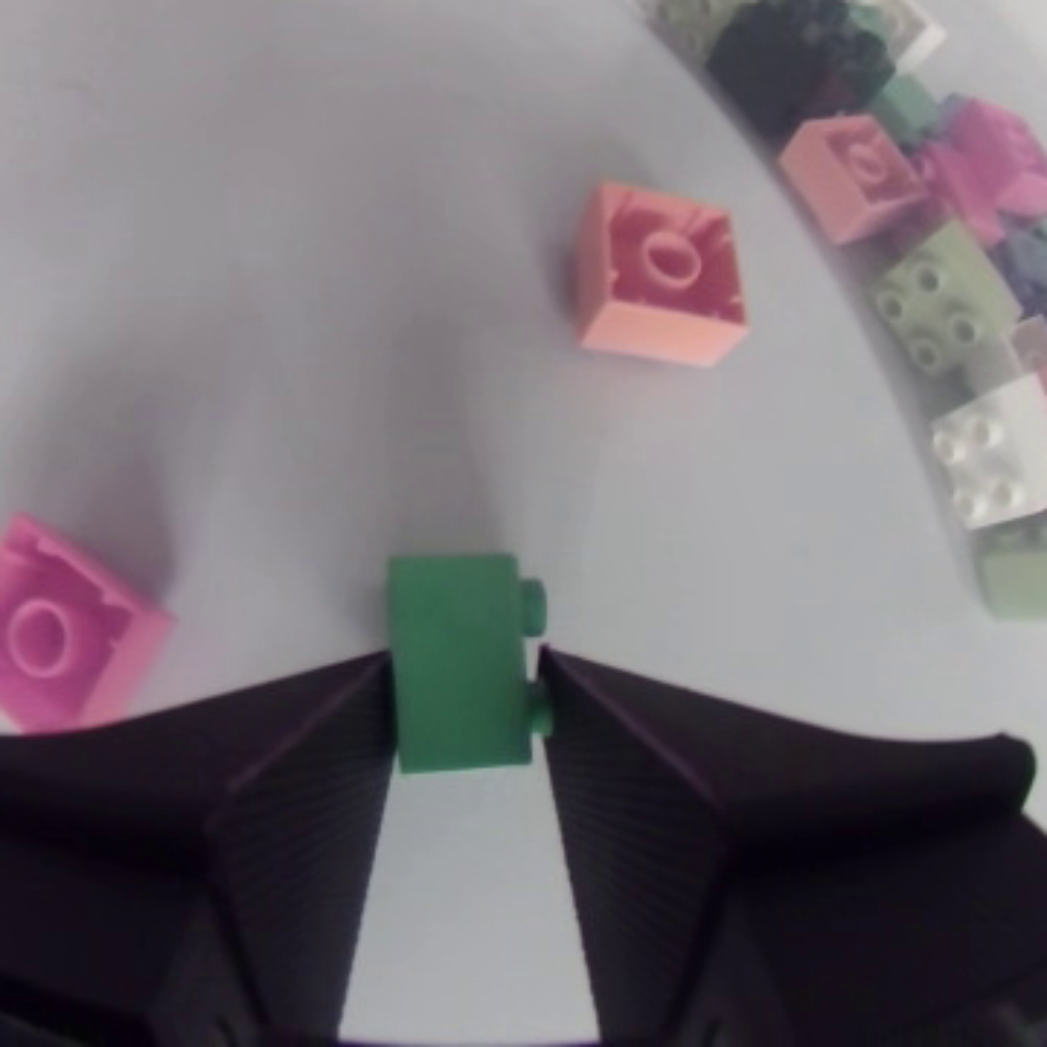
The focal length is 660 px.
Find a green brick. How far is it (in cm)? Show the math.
Location: (463, 606)
Opposite edges: (463, 556), (474, 765)
Span in the image = √((474 - 463)² + (765 - 556)²) = 209 px
Real span ≈ 3.2 cm
Distance from the camera = focal length × real span / span in the image = 660 × 3.2 / 209 = 10.1 cm
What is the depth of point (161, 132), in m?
0.14
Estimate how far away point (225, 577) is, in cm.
11.9
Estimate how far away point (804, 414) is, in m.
0.15
